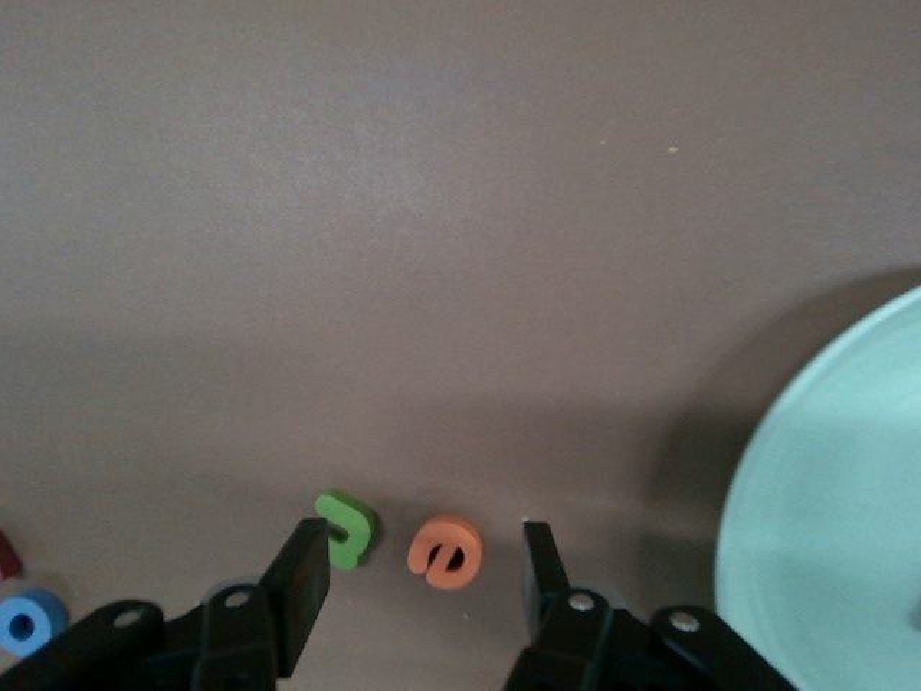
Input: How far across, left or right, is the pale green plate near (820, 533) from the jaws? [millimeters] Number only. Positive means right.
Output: +133
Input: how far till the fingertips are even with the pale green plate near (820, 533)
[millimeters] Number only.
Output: 23
